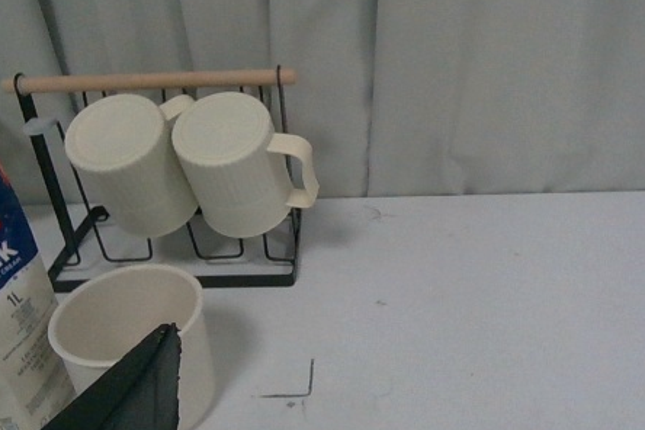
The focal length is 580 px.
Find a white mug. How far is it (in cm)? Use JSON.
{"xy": [116, 143], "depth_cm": 42.4}
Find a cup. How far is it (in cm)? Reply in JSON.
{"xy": [230, 147], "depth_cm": 42.3}
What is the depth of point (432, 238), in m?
0.579
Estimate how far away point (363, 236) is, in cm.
58.4
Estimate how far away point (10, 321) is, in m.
0.343
